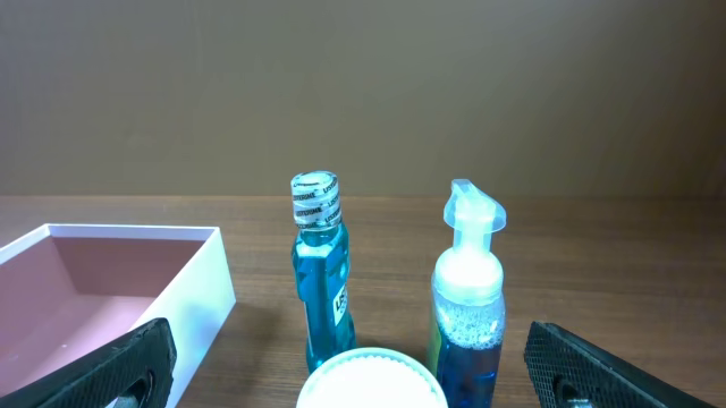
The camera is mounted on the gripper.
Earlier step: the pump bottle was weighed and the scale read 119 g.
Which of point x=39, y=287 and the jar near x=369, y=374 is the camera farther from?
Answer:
My answer is point x=39, y=287.
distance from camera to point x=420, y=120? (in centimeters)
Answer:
Estimated at 57.7 cm.
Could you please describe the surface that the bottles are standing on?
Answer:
They are standing on a brown surface with a wood-grain look.
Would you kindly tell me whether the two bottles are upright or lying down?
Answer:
Both upright
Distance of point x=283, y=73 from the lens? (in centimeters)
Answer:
56.1 cm.
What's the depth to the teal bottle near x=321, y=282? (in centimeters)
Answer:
Its depth is about 23.7 cm.
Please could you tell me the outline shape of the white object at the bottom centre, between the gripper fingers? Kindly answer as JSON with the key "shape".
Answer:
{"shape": "round"}
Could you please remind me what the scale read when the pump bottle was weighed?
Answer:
119 g
